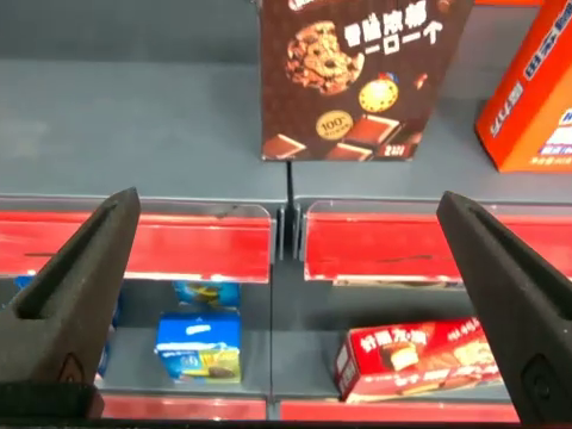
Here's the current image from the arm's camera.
far object pixel <440, 390> vs pixel <306, 162>: Pixel <440, 390>.
est. distance pixel <344, 104> to pixel <279, 238>: 7.9 cm.
pixel <0, 193> vs pixel <207, 368> farther: Pixel <207, 368>.
